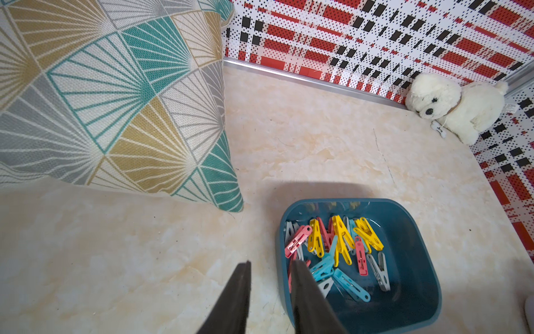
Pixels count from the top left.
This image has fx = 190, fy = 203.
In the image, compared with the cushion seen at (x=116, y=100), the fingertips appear lower.
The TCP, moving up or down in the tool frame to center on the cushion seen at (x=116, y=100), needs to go 6 centimetres up.
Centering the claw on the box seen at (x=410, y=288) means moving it 24 centimetres right and 23 centimetres down.
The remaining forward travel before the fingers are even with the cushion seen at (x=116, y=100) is 12 centimetres.
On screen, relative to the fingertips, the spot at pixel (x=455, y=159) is higher.
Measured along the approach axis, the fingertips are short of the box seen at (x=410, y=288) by 13 centimetres.
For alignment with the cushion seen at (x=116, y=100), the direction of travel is left.
